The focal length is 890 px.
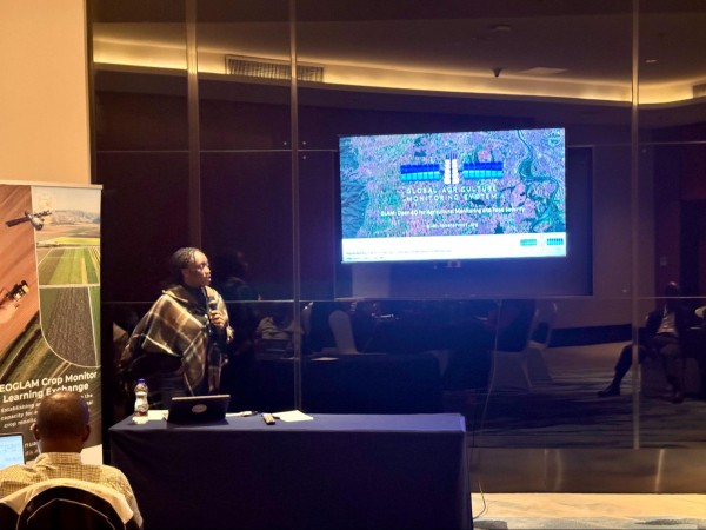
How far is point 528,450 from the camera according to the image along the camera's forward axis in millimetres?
5742

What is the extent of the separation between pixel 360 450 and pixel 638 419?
98.9 inches

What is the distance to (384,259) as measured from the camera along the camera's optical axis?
570 centimetres

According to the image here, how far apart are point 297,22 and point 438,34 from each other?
35.8 inches

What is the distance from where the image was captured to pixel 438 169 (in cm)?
562

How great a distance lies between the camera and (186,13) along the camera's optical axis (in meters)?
5.79

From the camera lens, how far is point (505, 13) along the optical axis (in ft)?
18.4

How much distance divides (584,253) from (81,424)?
3884 mm

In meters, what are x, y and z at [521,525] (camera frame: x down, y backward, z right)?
(1.42, -4.87, 0.92)

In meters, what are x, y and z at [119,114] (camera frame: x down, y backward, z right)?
(-0.98, -5.84, -1.53)

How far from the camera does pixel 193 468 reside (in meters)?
3.96

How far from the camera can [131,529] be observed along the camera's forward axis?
2.39 metres

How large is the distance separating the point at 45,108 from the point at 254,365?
2.10 metres

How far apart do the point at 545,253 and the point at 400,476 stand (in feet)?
7.28

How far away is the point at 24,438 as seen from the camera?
4.77 metres

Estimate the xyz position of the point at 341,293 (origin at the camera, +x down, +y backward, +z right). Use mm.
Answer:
(187, -5770, -72)

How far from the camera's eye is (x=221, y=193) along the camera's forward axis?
5.79 meters

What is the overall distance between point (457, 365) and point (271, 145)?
6.09 ft
